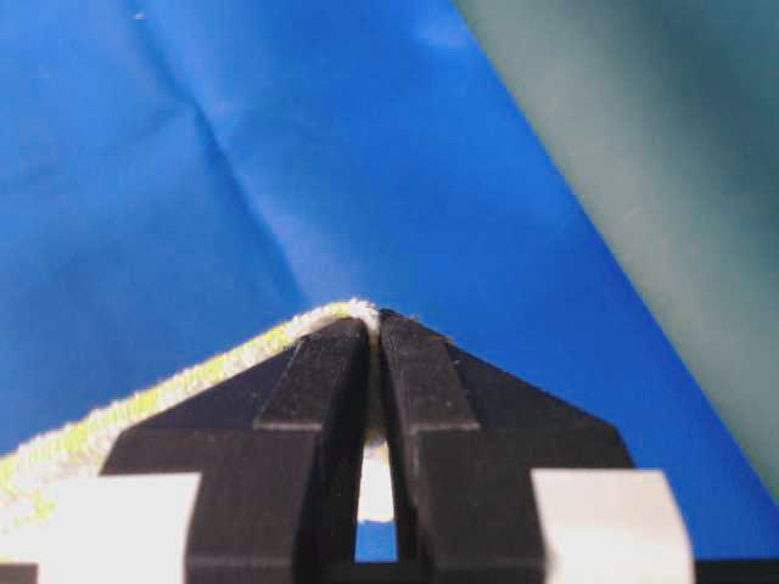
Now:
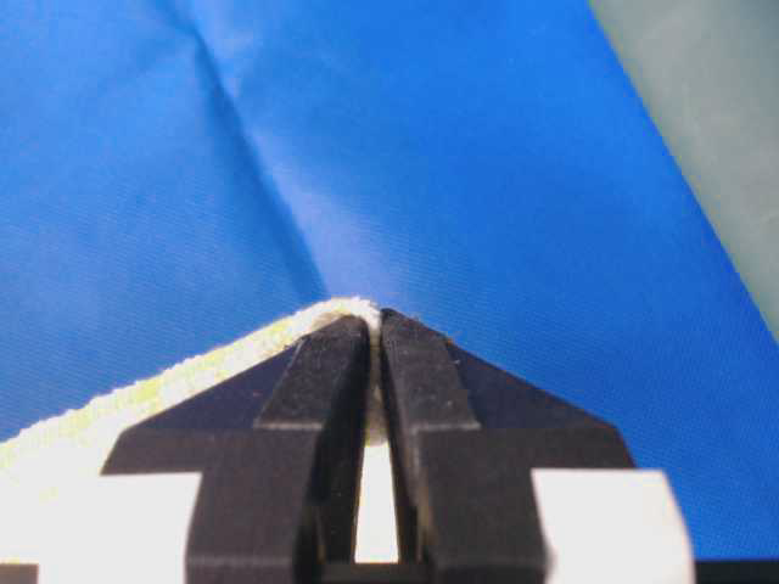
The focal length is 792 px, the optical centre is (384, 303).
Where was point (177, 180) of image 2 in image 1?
[179, 217]
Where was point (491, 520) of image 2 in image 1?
on the gripper
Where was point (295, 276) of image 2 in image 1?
[278, 290]
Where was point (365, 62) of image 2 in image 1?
[332, 120]
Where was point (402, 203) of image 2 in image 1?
[364, 230]
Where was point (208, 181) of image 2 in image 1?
[205, 217]
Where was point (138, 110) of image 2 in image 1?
[146, 162]
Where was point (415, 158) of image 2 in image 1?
[375, 194]
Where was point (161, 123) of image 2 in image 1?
[165, 172]
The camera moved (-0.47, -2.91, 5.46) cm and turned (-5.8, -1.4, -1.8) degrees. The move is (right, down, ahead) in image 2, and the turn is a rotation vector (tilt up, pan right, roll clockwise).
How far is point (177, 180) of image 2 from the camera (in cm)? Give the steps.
In image 1: (179, 217)
Lens distortion: small
With the camera's turn undone = (179, 217) rotated by (5.8, 1.4, 1.8) degrees = (200, 129)
Disparity in y = 129 − 180 = -51 px
Pixels from centre = 129 − 303 = -174 px
Depth = (focal length × move down − pixels from centre × move ahead) ÷ disparity = (792 × (-2.91) − (-174) × 5.46) ÷ (-51) = (-2304.72 − (-950.04)) ÷ (-51) = -1354.68 ÷ (-51) = 26.6 cm
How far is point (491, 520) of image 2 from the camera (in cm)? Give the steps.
In image 1: it moves with the camera, so can't triangulate
Depth ≈ 7.8 cm
